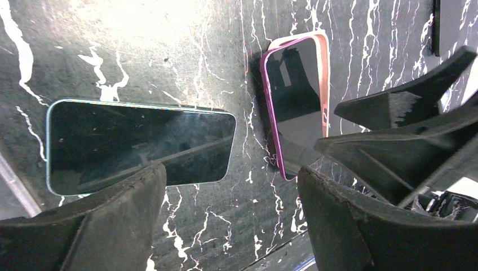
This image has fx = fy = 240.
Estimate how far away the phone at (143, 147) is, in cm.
18.8
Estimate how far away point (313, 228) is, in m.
0.11
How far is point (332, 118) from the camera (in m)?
0.32
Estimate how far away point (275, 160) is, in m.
0.29
